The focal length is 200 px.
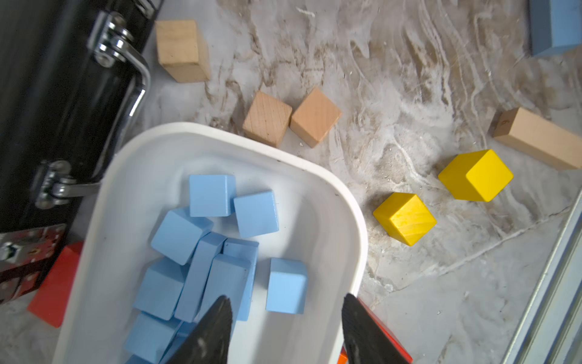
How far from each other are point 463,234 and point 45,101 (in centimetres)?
33.6

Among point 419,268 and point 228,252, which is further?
point 419,268

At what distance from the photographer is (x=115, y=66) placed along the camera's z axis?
0.151 m

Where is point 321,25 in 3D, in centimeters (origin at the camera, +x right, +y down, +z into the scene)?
(3.0, -13.7, 18.5)

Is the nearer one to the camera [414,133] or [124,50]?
[124,50]

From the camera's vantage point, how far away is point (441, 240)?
19.5 centimetres

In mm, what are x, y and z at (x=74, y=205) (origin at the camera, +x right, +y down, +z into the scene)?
(-177, 14, 169)

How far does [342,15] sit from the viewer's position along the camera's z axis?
0.607ft

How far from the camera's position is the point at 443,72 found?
19.0 centimetres

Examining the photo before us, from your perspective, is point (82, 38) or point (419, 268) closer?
point (82, 38)

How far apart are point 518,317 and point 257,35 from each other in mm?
356

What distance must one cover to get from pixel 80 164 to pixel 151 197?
0.194 feet

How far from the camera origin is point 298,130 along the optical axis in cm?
17.1

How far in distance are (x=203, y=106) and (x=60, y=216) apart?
0.138 metres

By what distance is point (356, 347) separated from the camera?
0.076 m

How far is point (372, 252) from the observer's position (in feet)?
0.630

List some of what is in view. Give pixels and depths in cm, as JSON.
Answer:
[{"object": "white tray", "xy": [355, 220], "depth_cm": 12.5}, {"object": "blue blocks", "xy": [212, 194], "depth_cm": 15.3}]

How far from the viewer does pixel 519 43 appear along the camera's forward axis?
0.192 m
